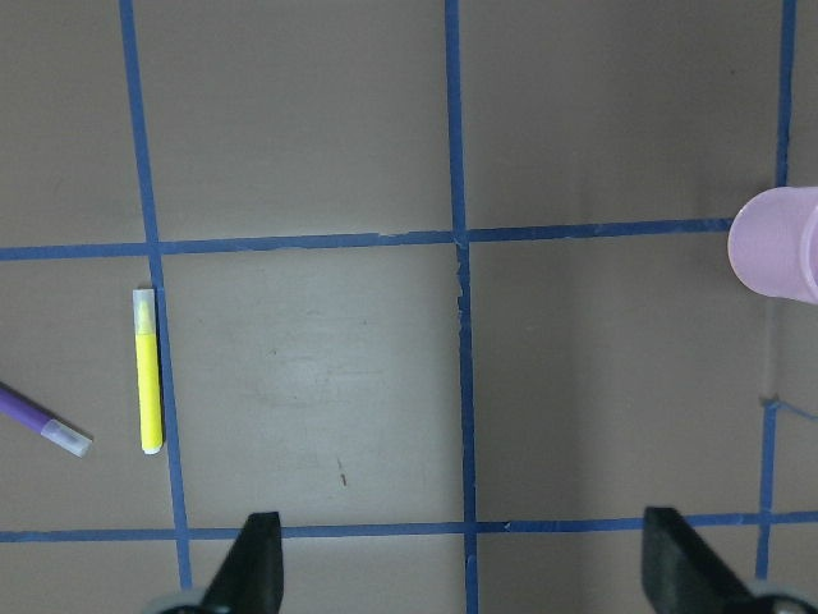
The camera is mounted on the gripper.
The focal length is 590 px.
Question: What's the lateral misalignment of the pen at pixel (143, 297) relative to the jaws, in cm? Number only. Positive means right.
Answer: -22.4

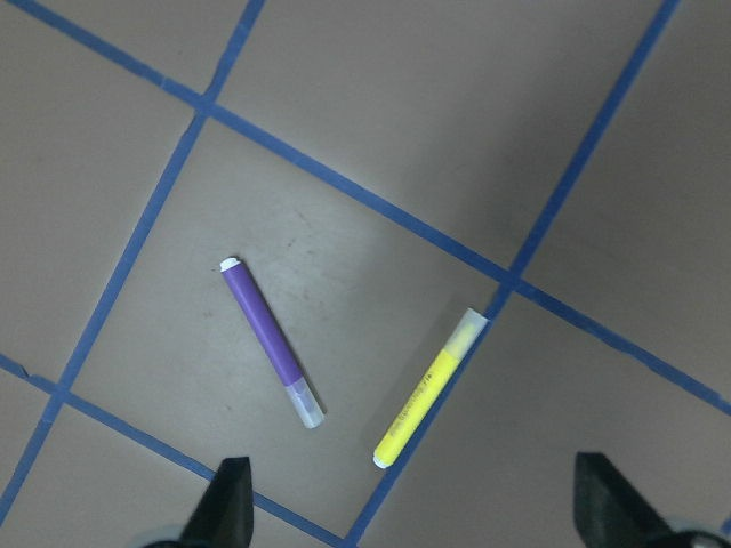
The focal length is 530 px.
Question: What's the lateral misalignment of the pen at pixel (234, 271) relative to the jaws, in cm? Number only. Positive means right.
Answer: -10.6

